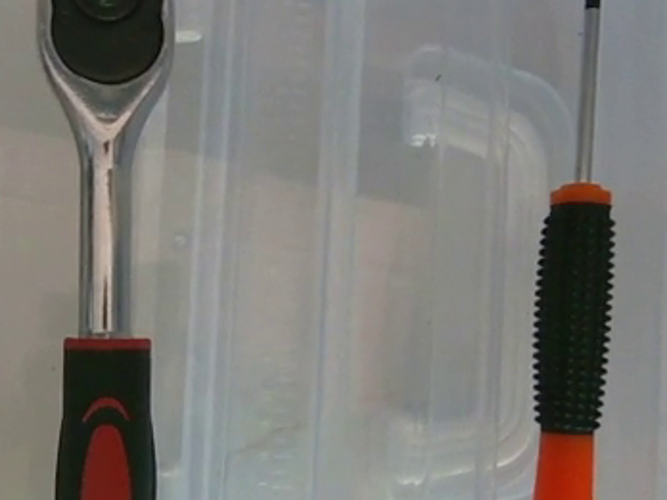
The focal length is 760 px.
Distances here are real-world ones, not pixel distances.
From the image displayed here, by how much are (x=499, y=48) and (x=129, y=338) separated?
18.1 centimetres

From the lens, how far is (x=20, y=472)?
21.6cm

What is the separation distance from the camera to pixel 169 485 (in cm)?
22.9

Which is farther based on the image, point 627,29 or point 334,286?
point 627,29

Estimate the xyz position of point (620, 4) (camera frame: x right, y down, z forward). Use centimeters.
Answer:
(10.5, -9.0, 29.0)

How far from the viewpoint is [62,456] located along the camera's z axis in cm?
14.4

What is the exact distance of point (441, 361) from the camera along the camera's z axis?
0.257 metres

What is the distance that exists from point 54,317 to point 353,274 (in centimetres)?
9.6

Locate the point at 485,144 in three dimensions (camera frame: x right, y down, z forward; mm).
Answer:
(52, -36, 268)

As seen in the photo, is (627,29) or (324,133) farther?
(627,29)

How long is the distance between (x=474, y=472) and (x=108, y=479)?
0.151m

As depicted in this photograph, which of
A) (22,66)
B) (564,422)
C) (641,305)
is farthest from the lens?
(641,305)

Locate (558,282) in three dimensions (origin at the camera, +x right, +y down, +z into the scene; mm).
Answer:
(41, 6, 142)

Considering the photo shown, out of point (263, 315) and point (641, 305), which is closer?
point (263, 315)

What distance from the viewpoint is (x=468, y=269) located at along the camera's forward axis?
26.2 centimetres

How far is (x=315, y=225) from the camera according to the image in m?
0.249

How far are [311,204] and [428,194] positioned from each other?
0.041 meters

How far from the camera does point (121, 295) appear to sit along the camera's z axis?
14.9 centimetres

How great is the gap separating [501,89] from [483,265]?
62 mm

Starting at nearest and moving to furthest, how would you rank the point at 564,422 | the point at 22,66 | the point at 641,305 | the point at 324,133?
the point at 564,422 → the point at 22,66 → the point at 324,133 → the point at 641,305

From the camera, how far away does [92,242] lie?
150mm

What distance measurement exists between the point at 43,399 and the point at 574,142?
201 mm

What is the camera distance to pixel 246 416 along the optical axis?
237 mm
